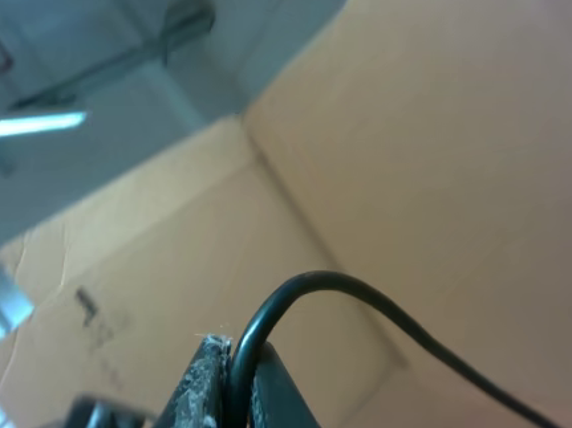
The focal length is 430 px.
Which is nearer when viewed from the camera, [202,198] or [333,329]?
[202,198]

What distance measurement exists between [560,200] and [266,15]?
3679mm

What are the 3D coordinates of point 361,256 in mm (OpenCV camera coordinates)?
(165, 94, 978)

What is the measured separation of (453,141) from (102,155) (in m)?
4.001

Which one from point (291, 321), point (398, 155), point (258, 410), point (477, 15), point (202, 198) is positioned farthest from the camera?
point (291, 321)

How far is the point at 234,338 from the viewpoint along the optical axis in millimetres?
1019

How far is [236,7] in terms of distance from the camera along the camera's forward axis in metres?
4.007

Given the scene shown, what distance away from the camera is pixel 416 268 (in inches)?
33.49

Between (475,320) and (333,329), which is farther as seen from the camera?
(333,329)

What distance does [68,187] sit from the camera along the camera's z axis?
3.882 meters

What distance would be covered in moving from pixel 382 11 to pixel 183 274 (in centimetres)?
69.1

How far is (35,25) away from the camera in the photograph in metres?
3.223

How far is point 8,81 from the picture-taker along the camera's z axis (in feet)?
11.301

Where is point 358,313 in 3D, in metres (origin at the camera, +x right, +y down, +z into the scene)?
(0.193, 0.268, 1.189)

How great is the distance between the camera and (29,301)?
862 mm

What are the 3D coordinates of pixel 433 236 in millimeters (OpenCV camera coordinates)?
(251, 38, 767)

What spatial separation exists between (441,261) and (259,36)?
3.680 m

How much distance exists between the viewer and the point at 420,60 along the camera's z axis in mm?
596

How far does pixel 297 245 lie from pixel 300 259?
0.034 m

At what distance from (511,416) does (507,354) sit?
0.121 meters

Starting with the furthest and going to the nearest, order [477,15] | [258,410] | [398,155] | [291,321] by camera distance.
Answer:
[291,321] → [398,155] → [477,15] → [258,410]

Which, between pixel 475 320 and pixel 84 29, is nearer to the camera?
pixel 475 320

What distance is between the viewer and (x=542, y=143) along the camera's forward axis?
0.538 m
